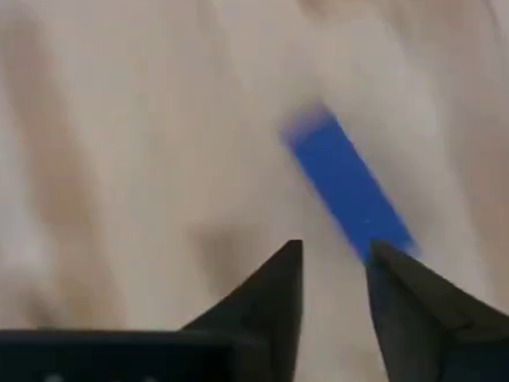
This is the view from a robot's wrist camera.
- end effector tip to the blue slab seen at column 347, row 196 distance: 0.08 m.
